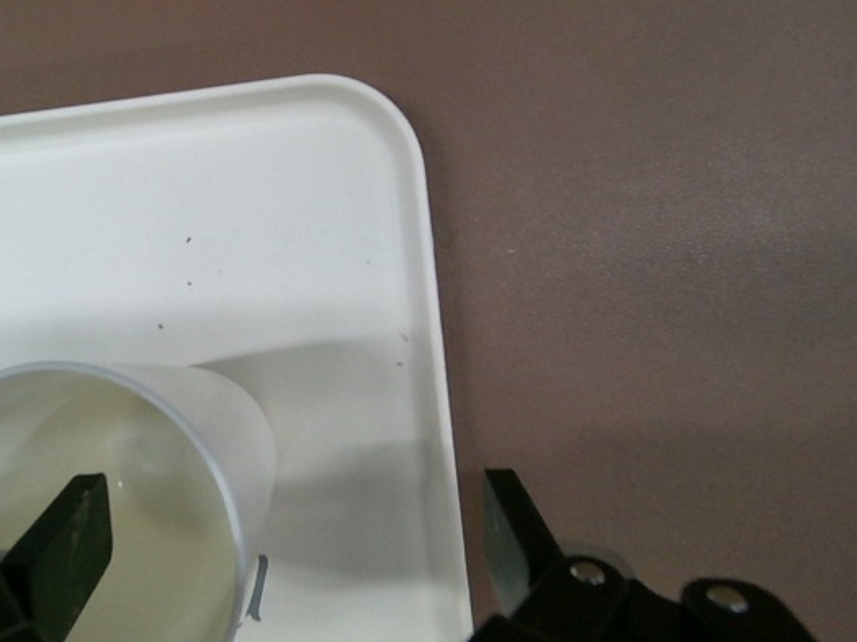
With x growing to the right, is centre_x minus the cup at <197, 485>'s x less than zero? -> No
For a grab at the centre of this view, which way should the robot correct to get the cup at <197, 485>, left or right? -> Left
